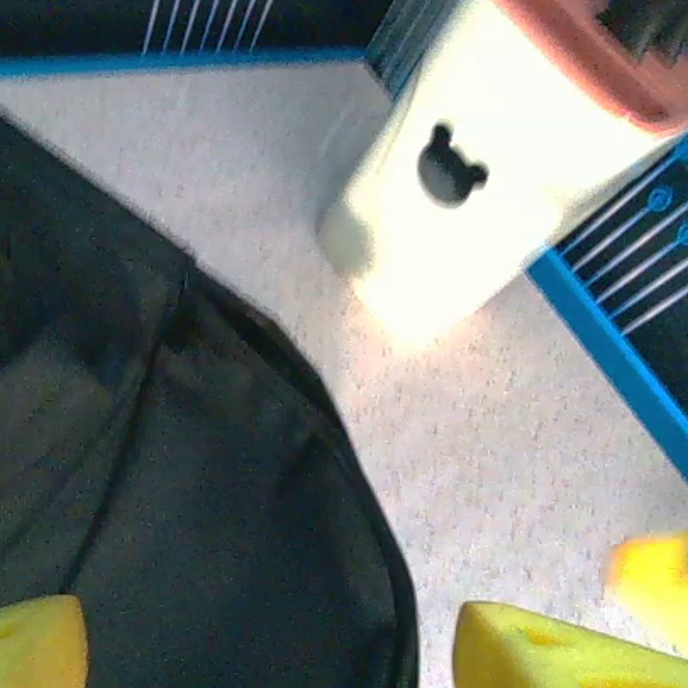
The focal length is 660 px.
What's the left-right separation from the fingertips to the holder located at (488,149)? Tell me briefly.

Something like 11.8 centimeters right.

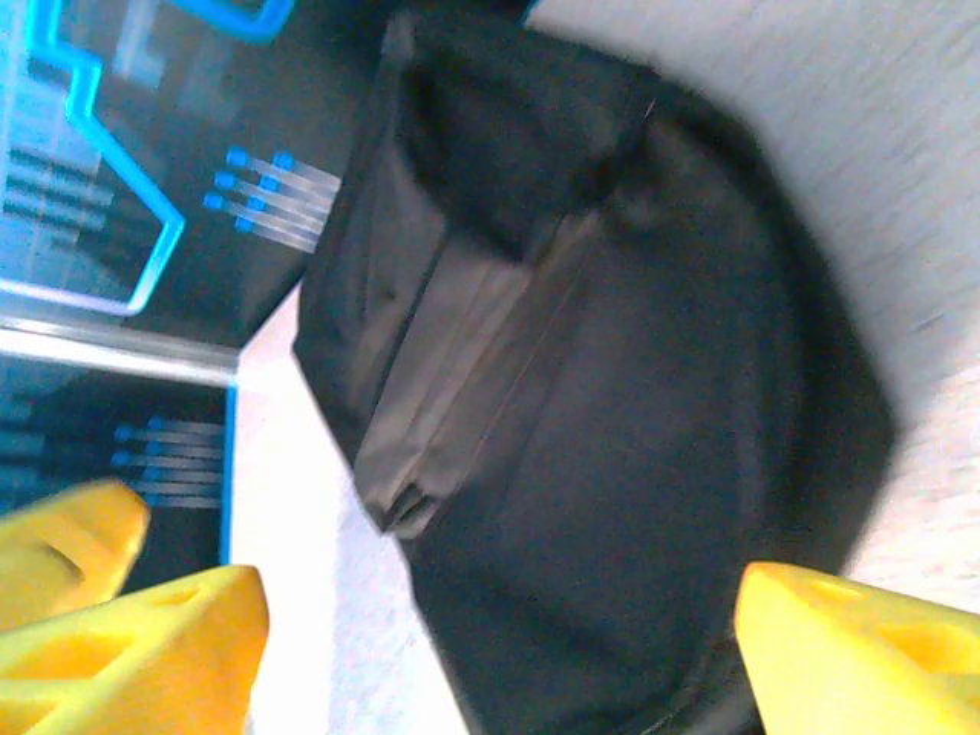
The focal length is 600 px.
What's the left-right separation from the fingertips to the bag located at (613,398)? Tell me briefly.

Something like 5.1 centimeters right.

